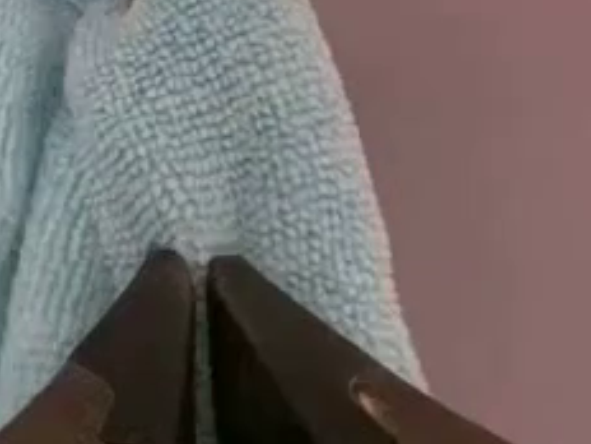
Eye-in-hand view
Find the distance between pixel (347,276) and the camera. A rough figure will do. 11 centimetres
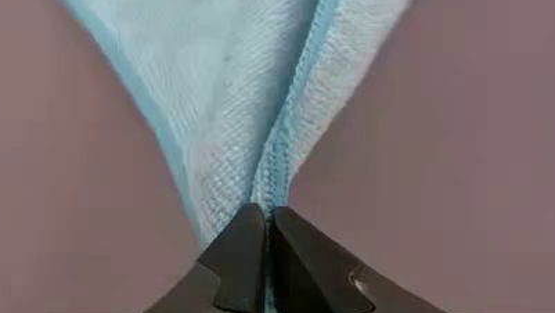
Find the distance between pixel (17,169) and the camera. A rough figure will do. 15 centimetres
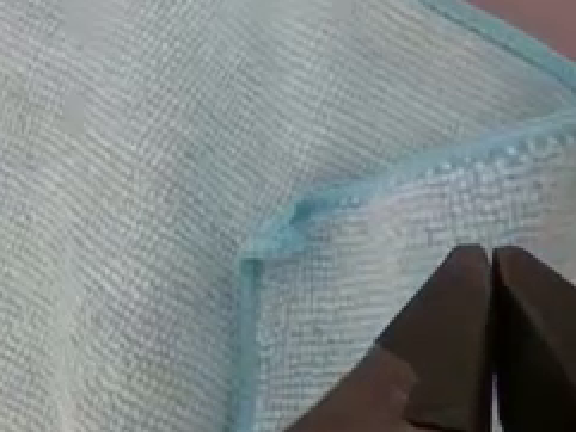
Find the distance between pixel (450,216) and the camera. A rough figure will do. 14 centimetres
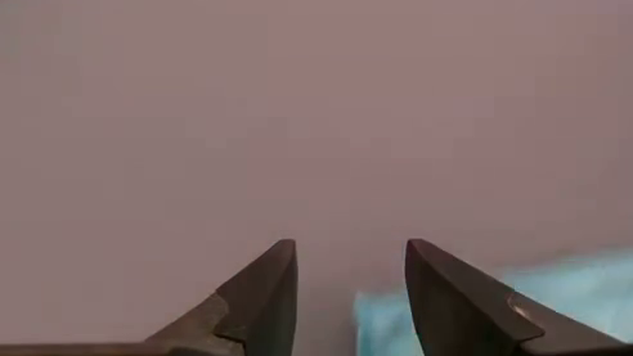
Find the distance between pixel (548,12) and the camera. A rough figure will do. 22 centimetres
